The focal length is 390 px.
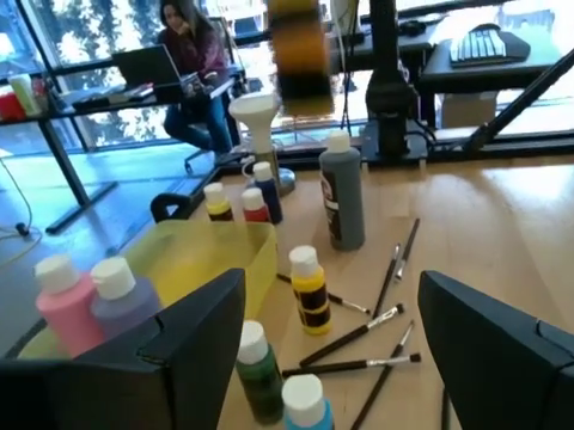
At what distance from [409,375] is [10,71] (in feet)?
15.30

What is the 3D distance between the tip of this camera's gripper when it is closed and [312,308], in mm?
299

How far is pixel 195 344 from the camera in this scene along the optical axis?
0.226 feet

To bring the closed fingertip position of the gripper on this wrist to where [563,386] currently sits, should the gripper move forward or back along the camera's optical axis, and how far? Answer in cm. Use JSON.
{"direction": "back", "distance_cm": 5.4}

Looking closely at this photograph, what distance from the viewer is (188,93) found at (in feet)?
6.64

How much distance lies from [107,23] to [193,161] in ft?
4.54

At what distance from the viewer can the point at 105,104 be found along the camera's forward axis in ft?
6.97

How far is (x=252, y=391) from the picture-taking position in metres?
0.32

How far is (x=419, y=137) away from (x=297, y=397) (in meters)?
0.64

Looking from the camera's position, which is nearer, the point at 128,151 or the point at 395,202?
the point at 395,202

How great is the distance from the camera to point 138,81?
2366 millimetres

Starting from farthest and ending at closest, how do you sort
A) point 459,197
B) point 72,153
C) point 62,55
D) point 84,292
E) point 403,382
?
point 72,153
point 62,55
point 459,197
point 403,382
point 84,292

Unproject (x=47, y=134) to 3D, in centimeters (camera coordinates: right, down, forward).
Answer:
(-162.4, -54.6, 264.4)

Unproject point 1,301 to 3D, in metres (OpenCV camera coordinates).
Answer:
(-1.511, 0.460, 2.060)

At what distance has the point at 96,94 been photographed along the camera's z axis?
223.9cm

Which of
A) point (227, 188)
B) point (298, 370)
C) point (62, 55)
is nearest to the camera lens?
point (298, 370)

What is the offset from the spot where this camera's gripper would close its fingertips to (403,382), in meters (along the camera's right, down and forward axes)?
(0.095, 0.134, 0.240)

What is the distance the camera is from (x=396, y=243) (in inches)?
21.03

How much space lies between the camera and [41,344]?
388mm

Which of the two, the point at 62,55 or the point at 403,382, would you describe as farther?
the point at 62,55

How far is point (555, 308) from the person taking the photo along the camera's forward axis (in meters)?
0.39

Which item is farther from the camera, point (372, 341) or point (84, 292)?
point (372, 341)

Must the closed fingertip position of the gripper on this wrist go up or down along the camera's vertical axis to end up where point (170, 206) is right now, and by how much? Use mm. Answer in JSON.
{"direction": "up", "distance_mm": 37}

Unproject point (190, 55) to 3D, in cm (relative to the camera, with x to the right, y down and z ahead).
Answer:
(-63.6, -105.7, 257.9)

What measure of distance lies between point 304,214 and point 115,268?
0.39m

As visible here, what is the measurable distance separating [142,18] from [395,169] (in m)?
3.28

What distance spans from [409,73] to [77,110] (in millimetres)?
1876
